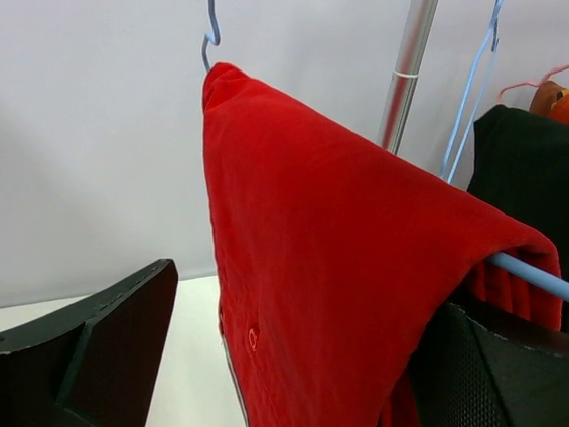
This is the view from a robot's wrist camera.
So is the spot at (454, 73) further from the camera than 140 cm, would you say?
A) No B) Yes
A
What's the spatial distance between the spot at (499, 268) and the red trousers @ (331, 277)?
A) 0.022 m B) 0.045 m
B
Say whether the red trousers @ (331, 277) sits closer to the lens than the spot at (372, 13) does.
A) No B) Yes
B
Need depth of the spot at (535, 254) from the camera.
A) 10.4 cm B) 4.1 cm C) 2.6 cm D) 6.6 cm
A
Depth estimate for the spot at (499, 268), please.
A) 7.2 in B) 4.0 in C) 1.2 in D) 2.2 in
B
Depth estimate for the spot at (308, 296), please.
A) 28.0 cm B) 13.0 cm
B
